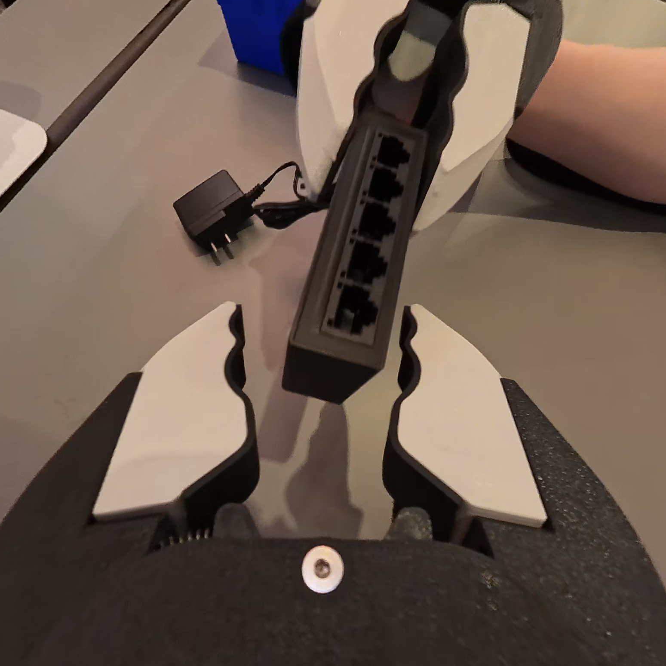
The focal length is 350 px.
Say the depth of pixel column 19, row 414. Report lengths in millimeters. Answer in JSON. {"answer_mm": 240}
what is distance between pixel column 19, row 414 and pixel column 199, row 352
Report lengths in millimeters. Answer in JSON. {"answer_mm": 237}
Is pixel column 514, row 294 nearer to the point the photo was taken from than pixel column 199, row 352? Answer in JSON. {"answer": false}
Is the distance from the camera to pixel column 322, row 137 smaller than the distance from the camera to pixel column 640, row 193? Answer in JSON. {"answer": true}
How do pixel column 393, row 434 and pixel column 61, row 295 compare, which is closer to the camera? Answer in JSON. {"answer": "pixel column 393, row 434"}
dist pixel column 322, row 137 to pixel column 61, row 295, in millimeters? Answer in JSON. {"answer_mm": 269}
